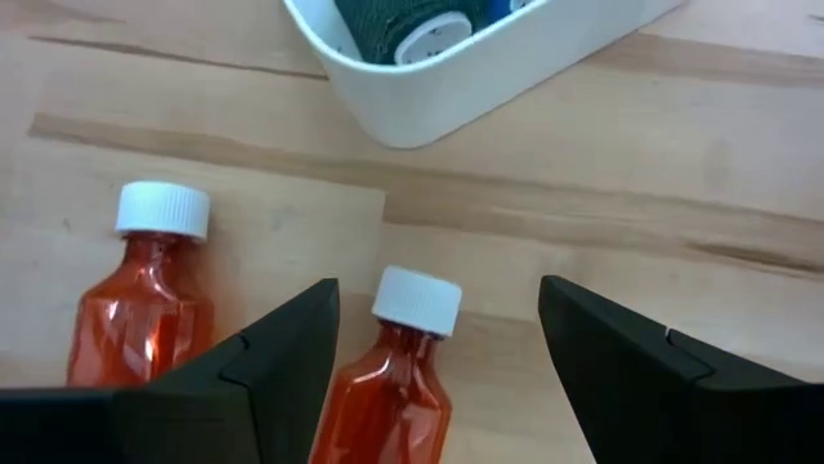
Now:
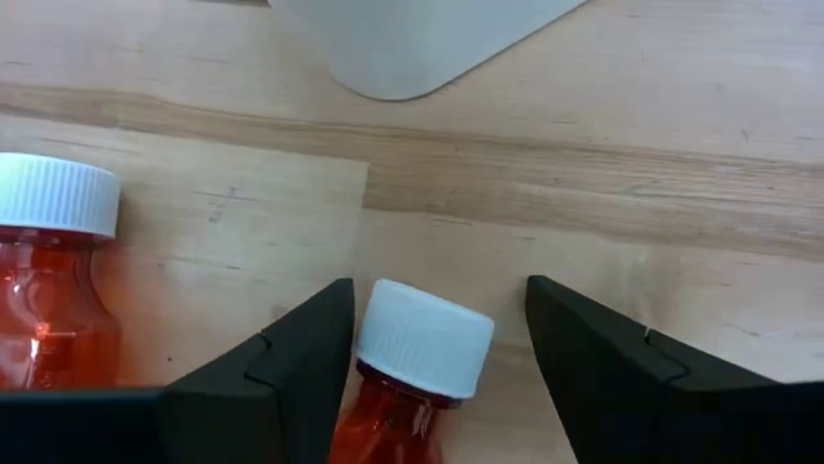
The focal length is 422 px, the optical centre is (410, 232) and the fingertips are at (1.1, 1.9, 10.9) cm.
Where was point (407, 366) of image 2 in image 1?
[407, 316]
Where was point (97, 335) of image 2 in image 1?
[198, 307]
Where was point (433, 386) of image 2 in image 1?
[426, 326]
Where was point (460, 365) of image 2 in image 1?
[442, 314]
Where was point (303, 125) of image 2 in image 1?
[339, 164]
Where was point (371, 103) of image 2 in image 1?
[388, 150]
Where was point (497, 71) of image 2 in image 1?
[478, 129]
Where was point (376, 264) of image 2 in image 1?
[392, 260]
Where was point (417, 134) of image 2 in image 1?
[420, 172]
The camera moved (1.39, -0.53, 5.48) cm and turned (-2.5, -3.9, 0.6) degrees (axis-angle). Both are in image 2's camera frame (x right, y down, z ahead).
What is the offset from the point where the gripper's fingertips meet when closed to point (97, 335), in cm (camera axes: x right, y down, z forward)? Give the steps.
Match in image 1: (198, 307)
Lens distortion: small
Without the rotation = (198, 307) rotated by (2.5, 3.9, -0.6) degrees = (235, 288)
Parallax in x = 235 − 97 = 138 px
Pixels from centre = 235 − 410 = -175 px
Depth = (focal length × move right − pixels from centre × move ahead) ÷ parallax = (422 × 1.39 − (-175) × 5.48) ÷ 138 = (586.58 − (-959)) ÷ 138 = 1545.58 ÷ 138 = 11.2 cm
Right of the camera = (x − centre x) × depth ÷ focal length = (97 − 410) × 11.2 ÷ 422 = -8.3 cm
Down from the camera = (y − centre y) × depth ÷ focal length = (335 − 232) × 11.2 ÷ 422 = 2.7 cm
From the fingertips = (right, down, depth) − fingertips = (-8.3, 2.7, 11.2) − (1.1, 1.9, 10.9) = (-9.4, 0.8, 0.3) cm
Between the fingers? no
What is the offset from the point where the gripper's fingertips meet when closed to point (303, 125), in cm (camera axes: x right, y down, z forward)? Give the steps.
Match in image 1: (339, 164)
Lens distortion: small
Without the rotation = (339, 164) rotated by (2.5, 3.9, -0.6) degrees = (367, 146)
Parallax in x = 367 − 303 = 64 px
Pixels from centre = 367 − 410 = -43 px
Depth = (focal length × move right − pixels from centre × move ahead) ÷ parallax = (422 × 1.39 − (-43) × 5.48) ÷ 64 = (586.58 − (-235.64)) ÷ 64 = 822.22 ÷ 64 = 12.8 cm
Right of the camera = (x − centre x) × depth ÷ focal length = (303 − 410) × 12.8 ÷ 422 = -3.2 cm
Down from the camera = (y − centre y) × depth ÷ focal length = (125 − 232) × 12.8 ÷ 422 = -3.2 cm
From the fingertips = (right, down, depth) − fingertips = (-3.2, -3.2, 12.8) − (1.1, 1.9, 10.9) = (-4.3, -5.1, 1.9) cm
Between the fingers? no
